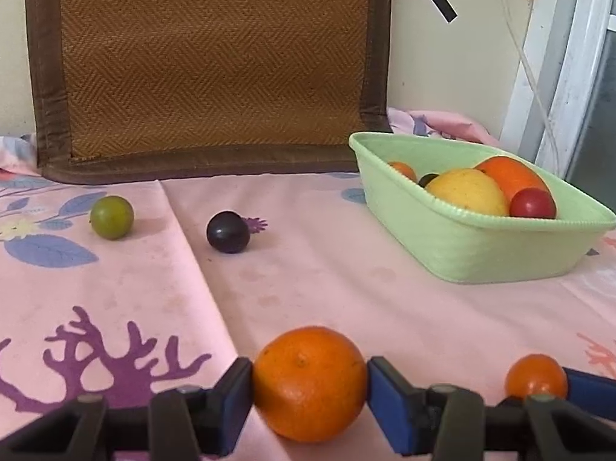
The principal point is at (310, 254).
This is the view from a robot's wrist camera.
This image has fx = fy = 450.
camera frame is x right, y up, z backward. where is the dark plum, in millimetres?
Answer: (-51, 18, -252)
